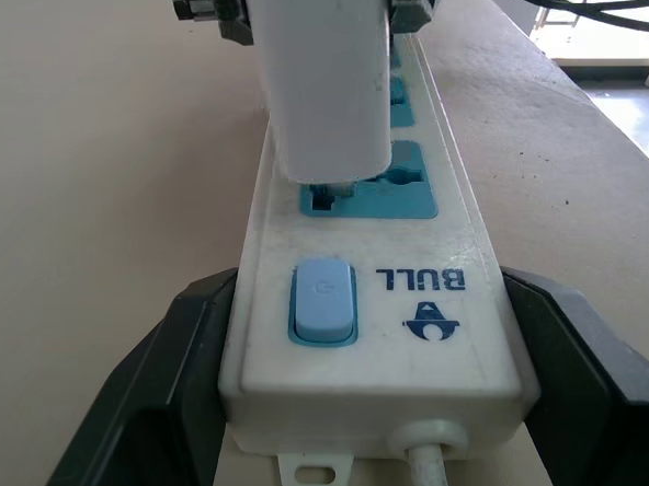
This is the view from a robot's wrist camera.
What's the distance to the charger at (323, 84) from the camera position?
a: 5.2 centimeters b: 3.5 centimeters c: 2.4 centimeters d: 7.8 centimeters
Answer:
d
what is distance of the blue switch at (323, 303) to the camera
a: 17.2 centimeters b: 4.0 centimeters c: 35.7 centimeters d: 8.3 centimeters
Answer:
d
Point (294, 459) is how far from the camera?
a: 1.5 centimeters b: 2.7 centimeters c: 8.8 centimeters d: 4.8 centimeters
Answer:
c
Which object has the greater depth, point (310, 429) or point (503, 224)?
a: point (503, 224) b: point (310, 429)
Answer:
a
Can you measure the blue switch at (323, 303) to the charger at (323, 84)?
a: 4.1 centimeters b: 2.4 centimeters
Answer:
a
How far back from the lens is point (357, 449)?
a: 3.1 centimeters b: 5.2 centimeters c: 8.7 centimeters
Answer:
c
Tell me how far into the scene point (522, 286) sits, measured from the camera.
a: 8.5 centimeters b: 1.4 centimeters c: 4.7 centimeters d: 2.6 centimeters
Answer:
a
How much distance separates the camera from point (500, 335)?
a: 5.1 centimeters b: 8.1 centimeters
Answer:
b
